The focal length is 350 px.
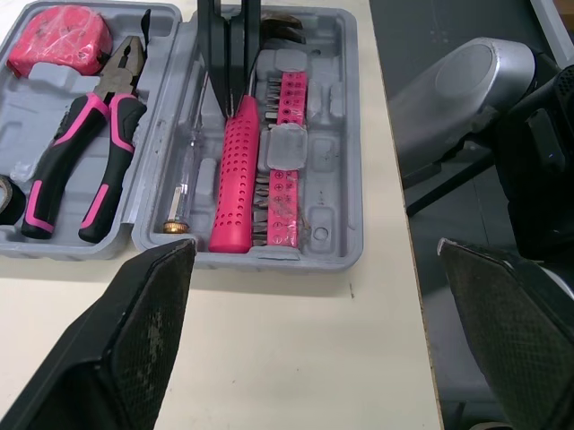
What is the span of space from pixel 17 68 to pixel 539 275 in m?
0.317

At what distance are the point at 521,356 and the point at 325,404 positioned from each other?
0.396 ft

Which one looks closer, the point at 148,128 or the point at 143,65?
the point at 148,128

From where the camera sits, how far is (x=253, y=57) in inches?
7.64

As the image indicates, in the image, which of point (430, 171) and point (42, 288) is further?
point (430, 171)

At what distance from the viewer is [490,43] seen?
32.1 centimetres

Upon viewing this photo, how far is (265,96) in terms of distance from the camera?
9.20 inches

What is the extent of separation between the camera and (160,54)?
0.239 meters

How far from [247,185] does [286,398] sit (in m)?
0.110

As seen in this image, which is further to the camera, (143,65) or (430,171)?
(430,171)

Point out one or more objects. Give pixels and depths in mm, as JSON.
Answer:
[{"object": "tape measure", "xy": [56, 32], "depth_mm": 244}, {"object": "tool case", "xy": [344, 161], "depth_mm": 203}, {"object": "pliers", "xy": [73, 159], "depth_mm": 212}]

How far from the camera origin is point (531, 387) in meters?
0.065

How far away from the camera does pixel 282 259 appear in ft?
0.566

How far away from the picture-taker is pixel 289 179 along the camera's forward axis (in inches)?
7.70

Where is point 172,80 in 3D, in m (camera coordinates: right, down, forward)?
(-0.075, -0.088, 0.225)

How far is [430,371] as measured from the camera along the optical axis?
0.174 m

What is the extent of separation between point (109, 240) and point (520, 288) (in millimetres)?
176

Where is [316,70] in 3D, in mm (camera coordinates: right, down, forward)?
(18, -101, 243)
